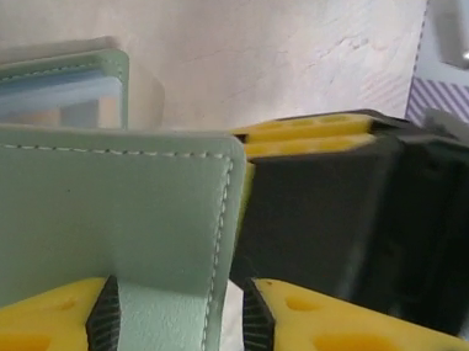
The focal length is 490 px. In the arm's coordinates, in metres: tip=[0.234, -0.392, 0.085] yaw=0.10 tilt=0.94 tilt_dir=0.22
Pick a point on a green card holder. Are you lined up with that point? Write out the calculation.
Green card holder: at (37, 217)
Where the gripper would land if it went straight down: (181, 304)
Error right in the image ≈ -0.012 m
Error up in the image ≈ 0.015 m
Image right, in the arm's axes = (cos(yaw), sin(yaw)) = (cos(0.10), sin(0.10)) = (0.995, 0.100)
Image up, in the arm's axes = (-sin(yaw), cos(yaw)) = (-0.100, 0.995)
Move = error right × image right + error up × image up = -0.012 × (0.995, 0.100) + 0.015 × (-0.100, 0.995) = (-0.013, 0.014) m
Goal = tip + move = (0.234, -0.392) + (-0.013, 0.014) = (0.221, -0.378) m
Distance to move = √((-0.013)² + 0.014²) = 0.019 m
Lined up (within 0.02 m)? 0.019 < 0.02, so yes
